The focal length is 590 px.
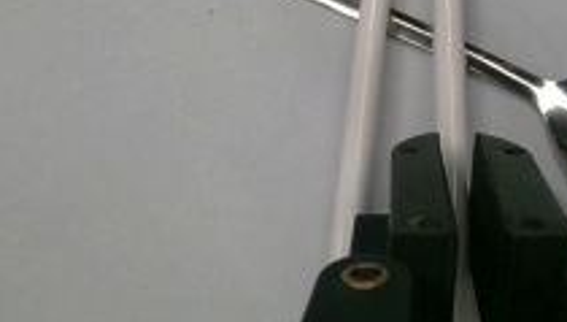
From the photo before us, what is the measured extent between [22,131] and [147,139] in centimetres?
2.7

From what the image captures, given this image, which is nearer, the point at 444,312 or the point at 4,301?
the point at 444,312

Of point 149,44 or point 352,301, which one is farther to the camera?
point 149,44

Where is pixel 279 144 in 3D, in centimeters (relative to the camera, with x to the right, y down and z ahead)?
(0.0, -0.3, 12.3)

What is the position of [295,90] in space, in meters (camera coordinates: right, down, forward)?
(0.003, -0.015, 0.127)

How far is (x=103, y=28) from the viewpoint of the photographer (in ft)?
0.468

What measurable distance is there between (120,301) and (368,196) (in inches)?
1.99

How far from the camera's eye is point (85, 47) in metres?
0.142

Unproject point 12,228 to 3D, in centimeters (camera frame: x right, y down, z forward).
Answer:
(-5.2, 1.3, 12.8)

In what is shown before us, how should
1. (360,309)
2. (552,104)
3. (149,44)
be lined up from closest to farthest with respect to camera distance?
(360,309), (552,104), (149,44)

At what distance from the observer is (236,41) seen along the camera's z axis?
0.134 meters

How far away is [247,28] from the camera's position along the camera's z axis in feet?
0.444

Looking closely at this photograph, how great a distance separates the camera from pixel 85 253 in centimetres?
12.3

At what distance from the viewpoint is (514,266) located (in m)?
0.066

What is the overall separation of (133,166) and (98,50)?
31mm

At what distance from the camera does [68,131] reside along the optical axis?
13.4 centimetres

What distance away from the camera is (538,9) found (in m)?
0.122

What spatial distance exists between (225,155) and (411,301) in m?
0.070

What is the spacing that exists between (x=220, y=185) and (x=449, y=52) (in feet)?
0.181

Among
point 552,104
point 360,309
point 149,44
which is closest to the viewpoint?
point 360,309

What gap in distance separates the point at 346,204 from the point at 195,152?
1.37 inches

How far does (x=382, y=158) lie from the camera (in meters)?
0.109

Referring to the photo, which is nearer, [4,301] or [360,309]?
[360,309]
